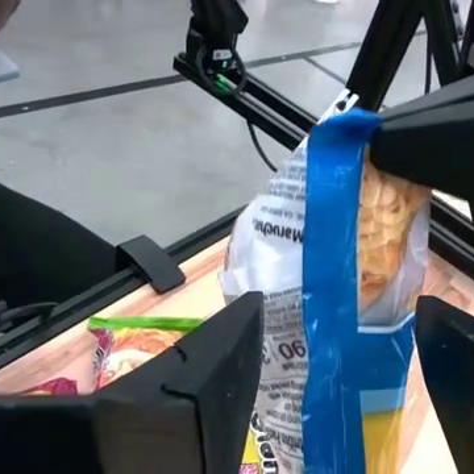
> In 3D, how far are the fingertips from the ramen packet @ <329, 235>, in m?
about 0.02 m
